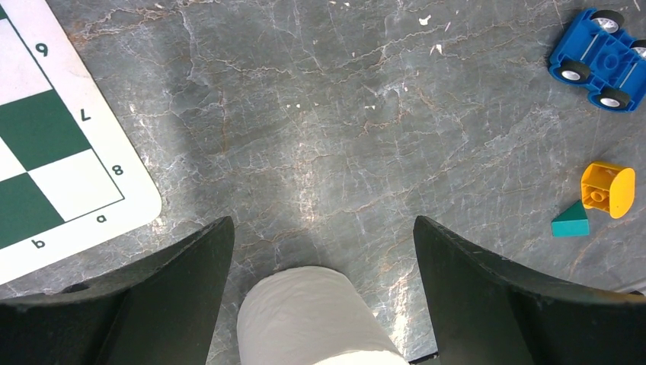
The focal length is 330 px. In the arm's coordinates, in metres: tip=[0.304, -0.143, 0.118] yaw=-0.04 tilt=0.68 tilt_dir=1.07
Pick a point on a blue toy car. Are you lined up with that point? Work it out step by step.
Blue toy car: at (597, 58)
Going straight down, the gripper lands at: (275, 170)
Offset right in the image ≈ 0.295 m
Offset up in the image ≈ 0.085 m
Image right, in the arm's axes = (cos(yaw), sin(yaw)) = (cos(-0.04), sin(-0.04)) = (0.999, -0.040)
Image up, in the arm's axes = (-sin(yaw), cos(yaw)) = (0.040, 0.999)
Move = offset right × image right + offset up × image up = 0.295 × (0.999, -0.040) + 0.085 × (0.040, 0.999) = (0.298, 0.073) m
Target = tip + move = (0.304, -0.143) + (0.298, 0.073) = (0.602, -0.070) m
Distance to move = √(0.298² + 0.073²) = 0.307 m
Lined up (within 0.02 m)? 0.307 ≥ 0.02, so no
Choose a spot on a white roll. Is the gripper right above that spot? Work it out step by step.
White roll: at (308, 325)
Going straight down, the gripper lands at: (275, 170)
Offset right in the image ≈ 0.005 m
Offset up in the image ≈ -0.091 m
Image right, in the arm's axes = (cos(yaw), sin(yaw)) = (cos(-0.04), sin(-0.04)) = (0.999, -0.040)
Image up, in the arm's axes = (-sin(yaw), cos(yaw)) = (0.040, 0.999)
Move = offset right × image right + offset up × image up = 0.005 × (0.999, -0.040) + (-0.091) × (0.040, 0.999) = (0.001, -0.091) m
Target = tip + move = (0.304, -0.143) + (0.001, -0.091) = (0.305, -0.234) m
Distance to move = √(0.001² + (-0.091)²) = 0.091 m
Lined up (within 0.02 m)? 0.091 ≥ 0.02, so no
